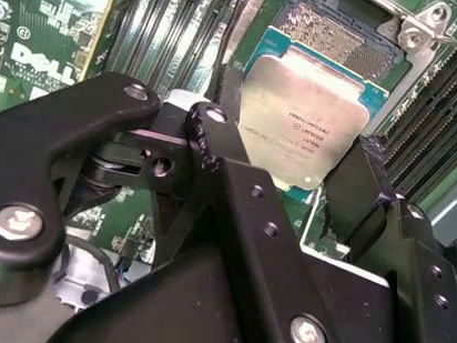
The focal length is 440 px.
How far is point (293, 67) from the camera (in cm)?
13.5
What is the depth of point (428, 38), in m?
0.17
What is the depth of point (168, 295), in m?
0.06
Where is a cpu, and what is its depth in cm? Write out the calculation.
Position in the image: (303, 121)
Edges: (242, 86), (349, 147)
Size in pixels = √((349 − 242)² + (147 − 86)²) = 123 px
Real size ≈ 4.2 cm
Distance from the camera = focal length × real size / size in pixels = 440 × 4.2 / 123 = 15.0 cm
